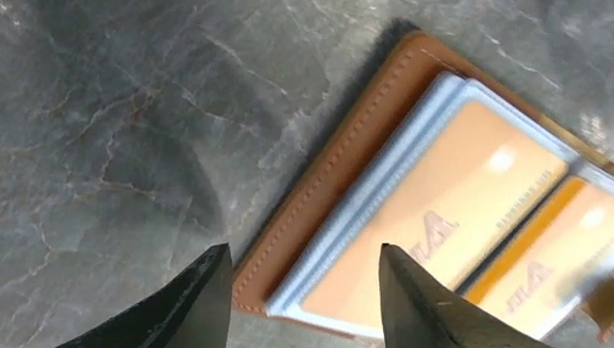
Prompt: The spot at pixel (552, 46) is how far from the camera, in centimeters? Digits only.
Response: 15.6

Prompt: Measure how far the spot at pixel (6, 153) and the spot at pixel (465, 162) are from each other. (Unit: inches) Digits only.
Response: 4.8

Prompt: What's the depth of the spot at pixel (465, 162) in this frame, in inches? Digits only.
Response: 6.2

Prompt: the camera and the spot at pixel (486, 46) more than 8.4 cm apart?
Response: Yes.

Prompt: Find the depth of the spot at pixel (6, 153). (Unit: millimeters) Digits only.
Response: 125

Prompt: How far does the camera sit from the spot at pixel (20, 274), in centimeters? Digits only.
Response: 14.4

